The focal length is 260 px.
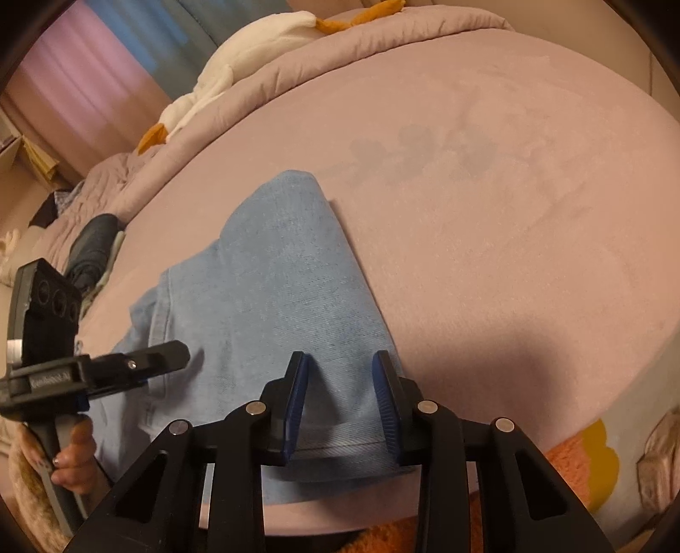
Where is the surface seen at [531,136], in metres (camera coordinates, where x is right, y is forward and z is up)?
(0.149, 0.136, 0.121)

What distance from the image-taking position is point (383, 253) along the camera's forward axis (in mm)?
145

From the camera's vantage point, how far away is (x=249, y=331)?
142 millimetres

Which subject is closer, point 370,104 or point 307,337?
point 307,337

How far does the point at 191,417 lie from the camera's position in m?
0.142

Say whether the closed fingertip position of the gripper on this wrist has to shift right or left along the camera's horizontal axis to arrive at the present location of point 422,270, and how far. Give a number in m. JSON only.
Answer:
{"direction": "right", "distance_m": 0.041}

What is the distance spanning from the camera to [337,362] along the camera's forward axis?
4.45 inches

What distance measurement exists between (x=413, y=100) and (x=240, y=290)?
257 millimetres

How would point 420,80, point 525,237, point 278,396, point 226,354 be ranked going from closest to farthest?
point 278,396, point 525,237, point 226,354, point 420,80

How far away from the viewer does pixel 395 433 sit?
0.066m

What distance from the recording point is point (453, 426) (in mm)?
61

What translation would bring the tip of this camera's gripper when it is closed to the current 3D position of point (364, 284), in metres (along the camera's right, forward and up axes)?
(0.011, 0.003, 0.041)

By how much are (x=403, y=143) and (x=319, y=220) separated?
0.379ft

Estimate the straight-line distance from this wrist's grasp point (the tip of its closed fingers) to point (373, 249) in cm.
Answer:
6.7

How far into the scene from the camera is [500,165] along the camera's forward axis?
0.452 feet

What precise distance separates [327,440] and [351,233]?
0.389ft

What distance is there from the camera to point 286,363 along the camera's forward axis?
12.4cm

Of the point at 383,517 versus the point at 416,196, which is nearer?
the point at 383,517

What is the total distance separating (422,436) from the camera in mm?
63

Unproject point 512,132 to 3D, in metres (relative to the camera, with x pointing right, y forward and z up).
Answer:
(0.136, 0.146, 0.127)

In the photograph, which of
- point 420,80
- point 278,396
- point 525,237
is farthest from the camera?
point 420,80

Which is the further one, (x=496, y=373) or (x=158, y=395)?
(x=158, y=395)

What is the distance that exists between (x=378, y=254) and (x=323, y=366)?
0.227ft

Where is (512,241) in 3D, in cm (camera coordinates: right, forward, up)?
(9.0, 11.4, 2.7)

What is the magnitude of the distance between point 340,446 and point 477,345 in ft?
0.236

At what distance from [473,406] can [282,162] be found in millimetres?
277

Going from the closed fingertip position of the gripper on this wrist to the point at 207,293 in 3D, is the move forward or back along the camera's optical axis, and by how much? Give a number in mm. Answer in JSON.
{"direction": "forward", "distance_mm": 45}
